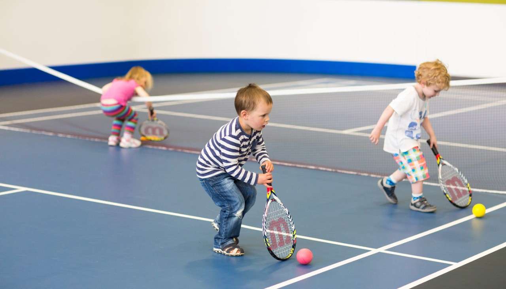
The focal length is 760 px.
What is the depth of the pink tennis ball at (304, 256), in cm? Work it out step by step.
Edges: (296, 256), (313, 256)
Real span ≈ 10.6 cm
Apparent span = 313 − 296 = 17 px
Depth = focal length × real span ÷ apparent span = 760 × 10.6 ÷ 17 = 473.9 cm
